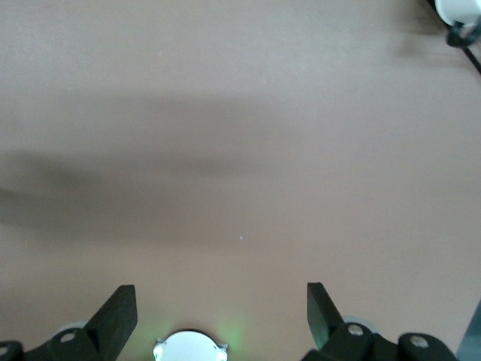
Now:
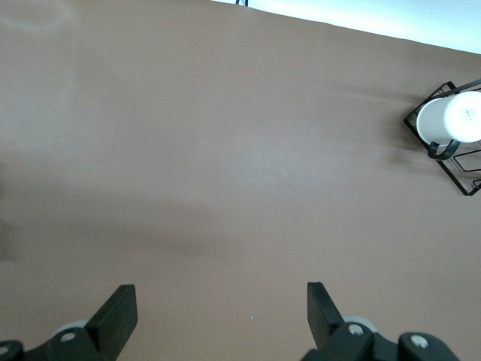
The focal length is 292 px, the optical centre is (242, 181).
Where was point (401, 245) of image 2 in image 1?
[404, 155]
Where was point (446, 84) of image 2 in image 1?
out of view
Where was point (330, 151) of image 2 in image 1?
[320, 47]
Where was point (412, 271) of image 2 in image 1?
[415, 182]
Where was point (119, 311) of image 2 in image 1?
on the gripper
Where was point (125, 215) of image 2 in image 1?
[95, 146]
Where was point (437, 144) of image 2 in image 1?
[461, 24]
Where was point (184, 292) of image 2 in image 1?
[171, 218]
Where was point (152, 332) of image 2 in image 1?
[147, 255]
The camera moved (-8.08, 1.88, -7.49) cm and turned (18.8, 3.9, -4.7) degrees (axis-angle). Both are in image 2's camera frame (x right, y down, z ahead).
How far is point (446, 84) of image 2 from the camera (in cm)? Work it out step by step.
Match in image 1: out of view, so can't triangulate
Estimated depth ≈ 63.8 cm
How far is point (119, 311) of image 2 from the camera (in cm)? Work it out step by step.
Match in image 1: it moves with the camera, so can't triangulate
Estimated depth ≈ 12.8 cm
